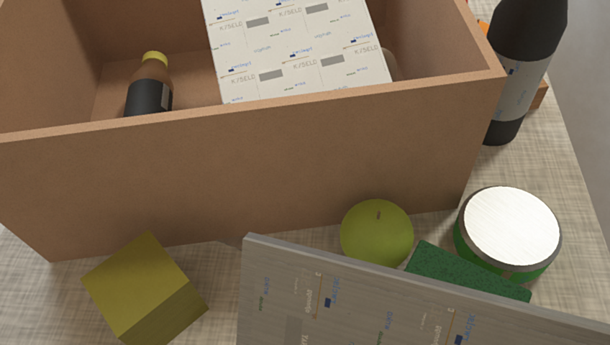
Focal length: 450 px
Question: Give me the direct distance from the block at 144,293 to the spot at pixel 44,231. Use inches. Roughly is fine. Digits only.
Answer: 5

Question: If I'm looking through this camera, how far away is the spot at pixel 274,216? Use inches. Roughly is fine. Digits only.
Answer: 16

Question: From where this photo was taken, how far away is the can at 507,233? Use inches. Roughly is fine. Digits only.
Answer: 15

